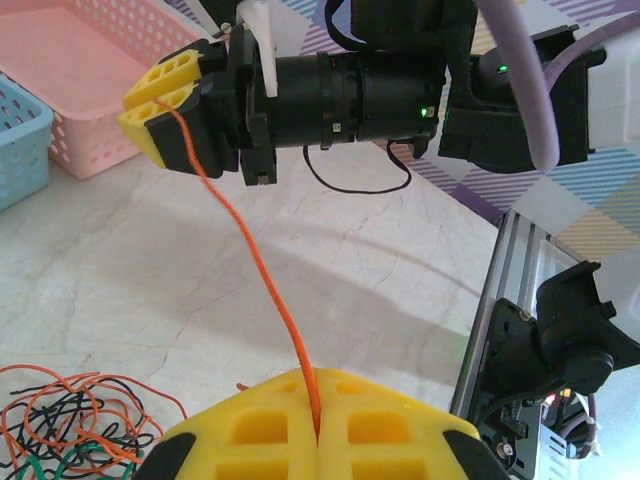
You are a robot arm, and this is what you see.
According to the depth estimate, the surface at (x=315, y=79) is 232mm from the camera.
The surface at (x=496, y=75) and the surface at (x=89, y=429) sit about 337mm from each other.
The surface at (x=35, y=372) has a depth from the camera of 273mm.
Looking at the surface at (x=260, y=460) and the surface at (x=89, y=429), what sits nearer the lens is the surface at (x=260, y=460).
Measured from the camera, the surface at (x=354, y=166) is 557mm away.
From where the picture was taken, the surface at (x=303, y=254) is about 425mm away.
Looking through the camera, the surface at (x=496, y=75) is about 212mm away.
